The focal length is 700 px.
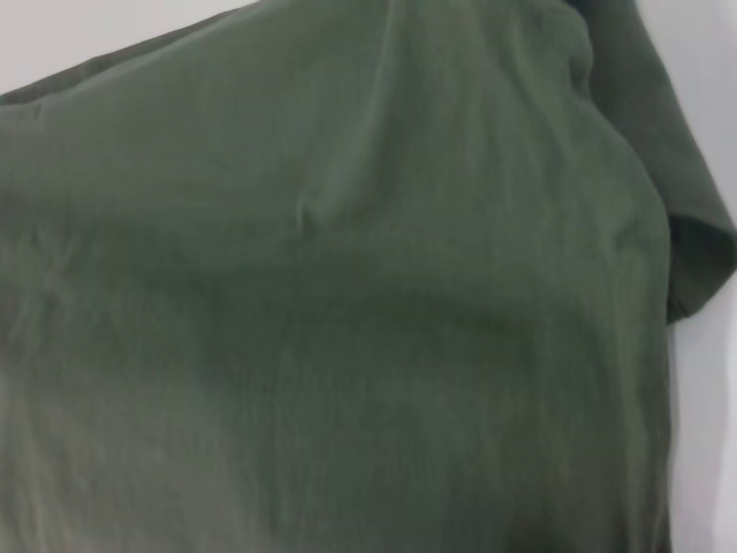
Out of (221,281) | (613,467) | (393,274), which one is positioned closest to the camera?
(613,467)

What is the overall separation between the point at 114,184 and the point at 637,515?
253 mm

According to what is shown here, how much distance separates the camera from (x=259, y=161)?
0.276 m

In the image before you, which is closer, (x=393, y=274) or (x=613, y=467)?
(x=613, y=467)

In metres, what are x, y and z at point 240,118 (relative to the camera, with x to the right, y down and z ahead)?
(-0.055, -0.065, 0.282)

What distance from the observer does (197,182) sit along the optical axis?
292mm

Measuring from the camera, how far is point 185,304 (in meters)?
0.283

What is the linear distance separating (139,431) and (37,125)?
0.609 feet

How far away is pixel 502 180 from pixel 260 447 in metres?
0.123

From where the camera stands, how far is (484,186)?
0.214 metres

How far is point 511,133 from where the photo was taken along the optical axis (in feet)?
0.650

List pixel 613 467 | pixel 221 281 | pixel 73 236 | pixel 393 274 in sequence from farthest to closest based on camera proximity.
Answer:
1. pixel 73 236
2. pixel 221 281
3. pixel 393 274
4. pixel 613 467

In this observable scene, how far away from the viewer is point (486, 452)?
205 mm

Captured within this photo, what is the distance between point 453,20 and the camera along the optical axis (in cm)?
18.6

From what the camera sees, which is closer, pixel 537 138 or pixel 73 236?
pixel 537 138

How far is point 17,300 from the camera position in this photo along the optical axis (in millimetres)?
337

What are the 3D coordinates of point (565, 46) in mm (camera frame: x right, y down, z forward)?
(48, -59, 179)

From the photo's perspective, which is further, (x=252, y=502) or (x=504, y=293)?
(x=252, y=502)

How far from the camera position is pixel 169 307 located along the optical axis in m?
0.286

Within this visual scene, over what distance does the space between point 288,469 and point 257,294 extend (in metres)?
0.069

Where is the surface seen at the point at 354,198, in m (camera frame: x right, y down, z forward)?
(-0.007, -0.028, 0.244)

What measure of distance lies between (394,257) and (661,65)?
10.1 cm

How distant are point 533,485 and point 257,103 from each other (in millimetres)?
176
